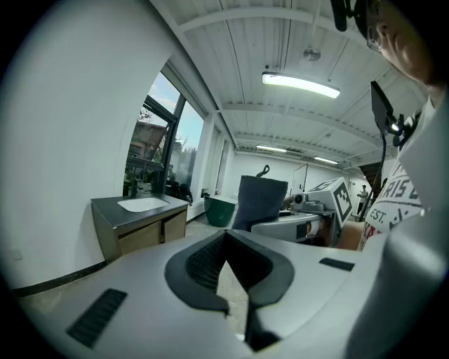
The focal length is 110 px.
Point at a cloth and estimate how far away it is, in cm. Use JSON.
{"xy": [262, 202], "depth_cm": 12.7}
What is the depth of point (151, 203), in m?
0.853
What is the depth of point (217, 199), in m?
2.240
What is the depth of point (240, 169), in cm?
461.2
